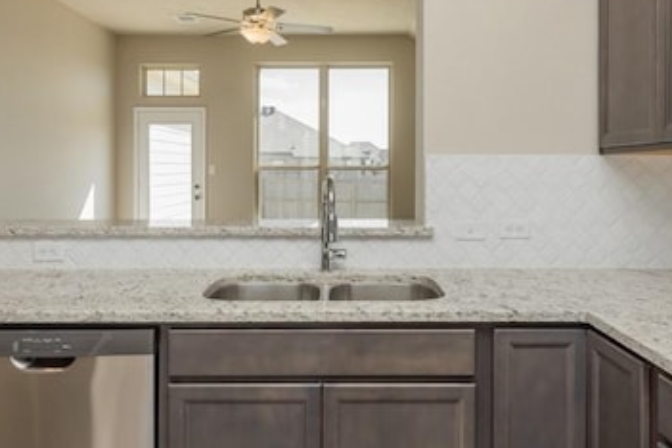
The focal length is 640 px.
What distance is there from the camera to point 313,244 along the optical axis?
2500mm

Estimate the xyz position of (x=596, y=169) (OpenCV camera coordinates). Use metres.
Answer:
(1.02, -0.22, 2.60)

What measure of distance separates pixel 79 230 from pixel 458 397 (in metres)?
1.55

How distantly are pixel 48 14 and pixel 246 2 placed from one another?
1898 millimetres

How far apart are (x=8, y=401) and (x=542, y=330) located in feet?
4.96

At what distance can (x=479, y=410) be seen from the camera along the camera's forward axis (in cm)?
185

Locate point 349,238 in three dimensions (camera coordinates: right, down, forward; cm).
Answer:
(5, 5, 250)

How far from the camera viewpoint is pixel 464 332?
1.84 meters

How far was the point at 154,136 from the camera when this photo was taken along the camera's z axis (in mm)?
7879

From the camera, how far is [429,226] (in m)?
2.56

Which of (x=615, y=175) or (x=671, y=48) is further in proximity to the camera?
(x=615, y=175)

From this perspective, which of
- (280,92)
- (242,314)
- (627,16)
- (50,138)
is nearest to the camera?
(242,314)

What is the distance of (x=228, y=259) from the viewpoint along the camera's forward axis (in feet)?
8.16

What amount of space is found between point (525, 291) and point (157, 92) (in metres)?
6.70

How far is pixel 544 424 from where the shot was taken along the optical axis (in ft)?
6.14

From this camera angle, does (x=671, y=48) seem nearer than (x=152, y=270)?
Yes

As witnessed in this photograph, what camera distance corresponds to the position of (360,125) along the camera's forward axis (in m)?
7.95

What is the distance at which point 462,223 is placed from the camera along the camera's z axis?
8.47 feet

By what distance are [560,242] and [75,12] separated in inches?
227

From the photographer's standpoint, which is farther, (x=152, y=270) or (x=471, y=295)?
(x=152, y=270)

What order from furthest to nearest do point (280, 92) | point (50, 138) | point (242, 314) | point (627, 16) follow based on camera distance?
1. point (280, 92)
2. point (50, 138)
3. point (627, 16)
4. point (242, 314)

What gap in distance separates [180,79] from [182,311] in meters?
6.61

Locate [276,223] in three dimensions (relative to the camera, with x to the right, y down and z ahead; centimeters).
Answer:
(-26, -1, 269)
